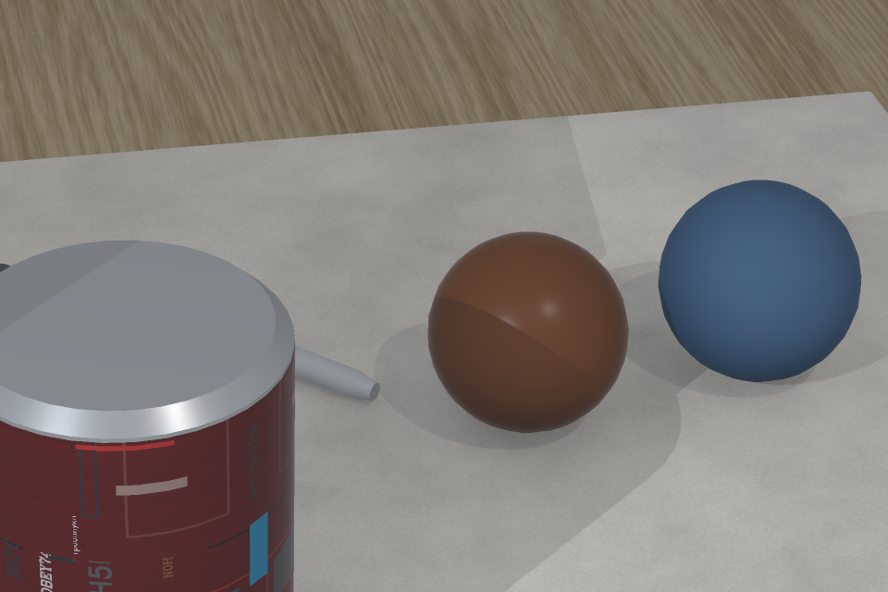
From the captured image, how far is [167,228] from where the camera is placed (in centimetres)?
82.0

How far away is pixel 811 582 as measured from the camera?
2.250ft

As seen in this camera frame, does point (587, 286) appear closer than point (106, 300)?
No

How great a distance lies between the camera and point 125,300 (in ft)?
1.910

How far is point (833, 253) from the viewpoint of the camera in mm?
733

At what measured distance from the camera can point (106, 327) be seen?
1.880ft

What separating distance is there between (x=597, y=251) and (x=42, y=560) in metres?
0.291

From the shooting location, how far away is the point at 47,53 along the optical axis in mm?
2600

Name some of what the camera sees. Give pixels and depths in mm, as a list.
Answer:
- ball (527, 332): 702 mm

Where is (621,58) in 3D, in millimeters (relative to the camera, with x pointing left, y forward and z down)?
(-171, 2631, -229)

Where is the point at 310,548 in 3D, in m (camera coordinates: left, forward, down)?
(0.034, 0.690, 0.064)

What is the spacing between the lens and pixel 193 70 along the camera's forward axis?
8.464ft

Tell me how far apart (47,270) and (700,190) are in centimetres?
30.9

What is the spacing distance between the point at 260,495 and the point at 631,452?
18.0cm

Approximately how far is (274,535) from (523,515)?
132mm

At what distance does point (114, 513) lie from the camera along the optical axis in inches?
21.90

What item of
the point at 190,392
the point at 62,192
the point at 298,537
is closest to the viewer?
the point at 190,392

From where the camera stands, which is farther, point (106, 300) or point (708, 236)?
point (708, 236)
